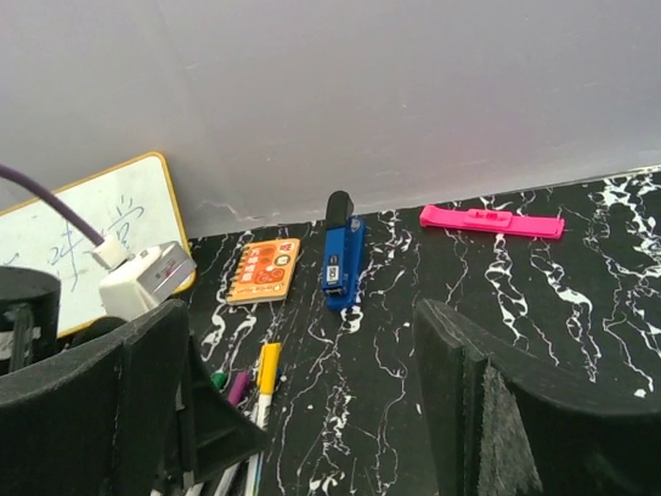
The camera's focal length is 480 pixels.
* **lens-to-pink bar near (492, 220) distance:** 54 centimeters
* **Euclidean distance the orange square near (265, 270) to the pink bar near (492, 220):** 28 centimeters
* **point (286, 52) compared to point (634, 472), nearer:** point (634, 472)
